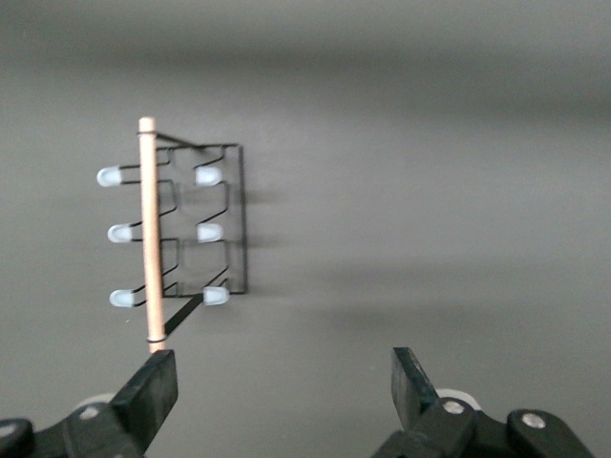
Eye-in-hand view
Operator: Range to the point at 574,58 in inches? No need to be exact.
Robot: around 21 inches
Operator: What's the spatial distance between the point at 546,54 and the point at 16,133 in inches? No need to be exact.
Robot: around 31 inches
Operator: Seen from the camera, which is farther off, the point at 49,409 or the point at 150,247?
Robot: the point at 49,409
